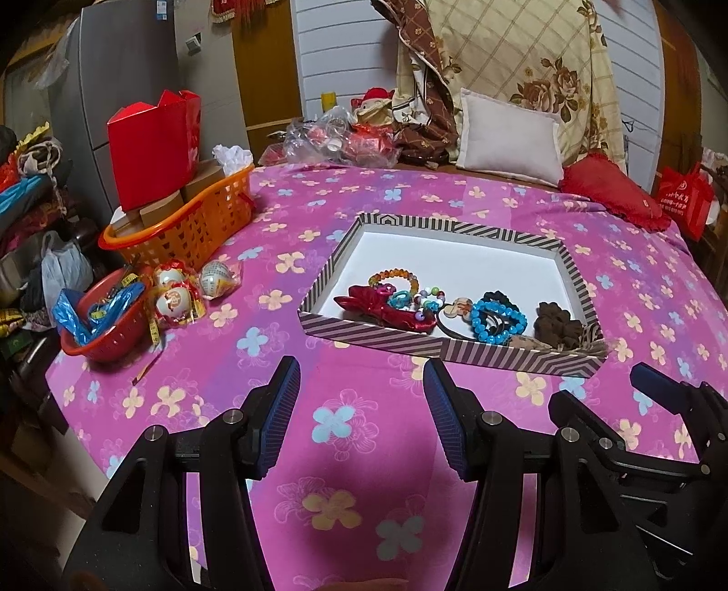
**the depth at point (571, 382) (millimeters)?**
221

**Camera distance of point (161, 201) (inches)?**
13.3

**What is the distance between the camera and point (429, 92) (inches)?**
30.6

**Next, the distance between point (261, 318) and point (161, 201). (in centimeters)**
25.8

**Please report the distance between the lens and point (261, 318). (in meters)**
0.327

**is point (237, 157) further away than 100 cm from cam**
No.

